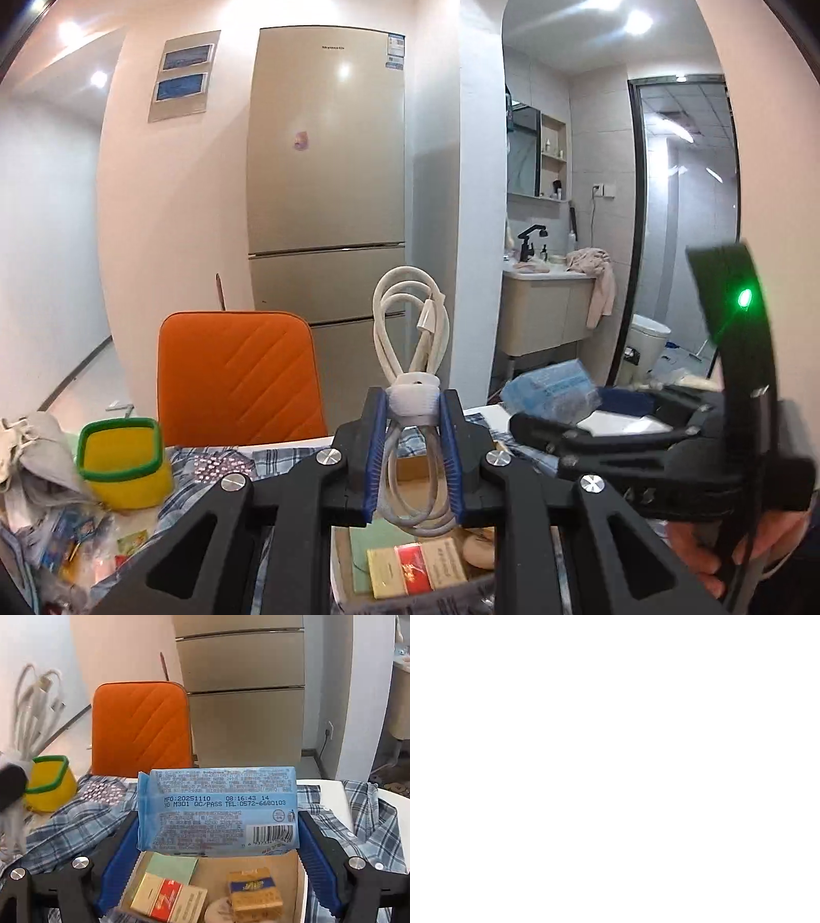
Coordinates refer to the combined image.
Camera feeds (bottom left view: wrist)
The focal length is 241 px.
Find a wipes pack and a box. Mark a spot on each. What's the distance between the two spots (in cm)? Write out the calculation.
Wipes pack: pixel (217, 807), depth ≈ 10.1 cm
Box: pixel (300, 893), depth ≈ 24.2 cm
Difference across the image ≈ 17.8 cm
Depth difference = 24.2 - 10.1 = 14.1 cm
Straight-line distance = √(difference across the image² + depth difference²) = √(17.8² + 14.1²) = 22.7 cm
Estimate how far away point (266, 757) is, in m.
1.14
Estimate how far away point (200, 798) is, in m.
0.10
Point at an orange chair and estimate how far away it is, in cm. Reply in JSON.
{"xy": [142, 725], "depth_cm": 56.1}
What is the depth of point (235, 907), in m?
0.21
